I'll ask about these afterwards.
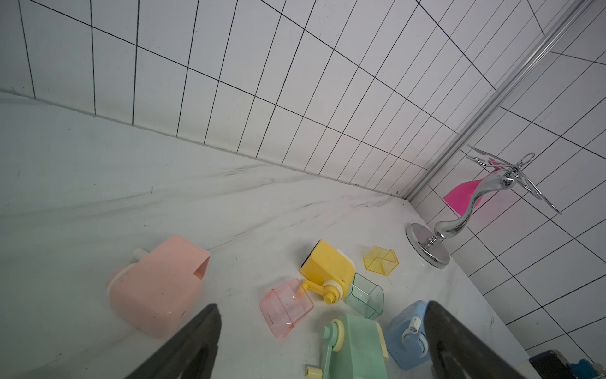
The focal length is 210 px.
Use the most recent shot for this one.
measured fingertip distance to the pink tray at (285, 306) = 211 mm.
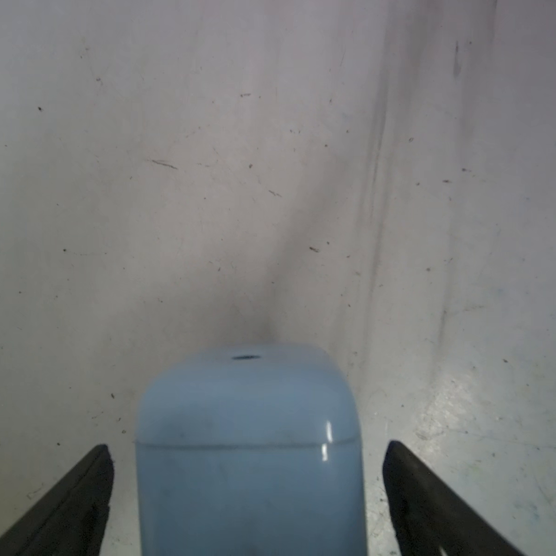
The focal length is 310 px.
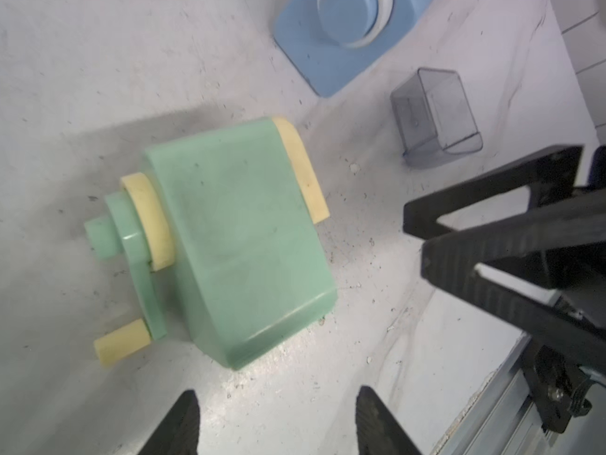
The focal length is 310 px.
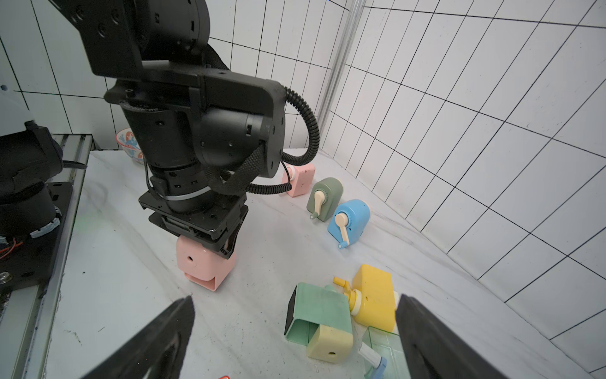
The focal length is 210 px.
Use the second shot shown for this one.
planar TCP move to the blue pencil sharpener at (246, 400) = Right 2 mm and up 38 mm.
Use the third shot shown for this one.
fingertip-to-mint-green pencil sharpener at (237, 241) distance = 46 mm.
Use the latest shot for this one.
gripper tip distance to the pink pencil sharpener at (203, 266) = 201 mm.
